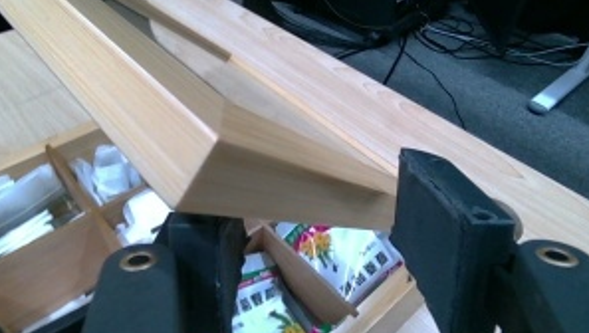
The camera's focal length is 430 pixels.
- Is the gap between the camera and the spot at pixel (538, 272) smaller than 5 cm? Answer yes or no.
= no
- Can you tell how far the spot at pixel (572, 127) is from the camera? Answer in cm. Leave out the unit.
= 151.4
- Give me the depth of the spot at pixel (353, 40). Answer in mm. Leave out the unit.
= 1779
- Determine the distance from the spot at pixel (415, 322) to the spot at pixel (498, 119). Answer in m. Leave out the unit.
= 1.407
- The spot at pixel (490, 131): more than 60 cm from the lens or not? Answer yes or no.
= yes
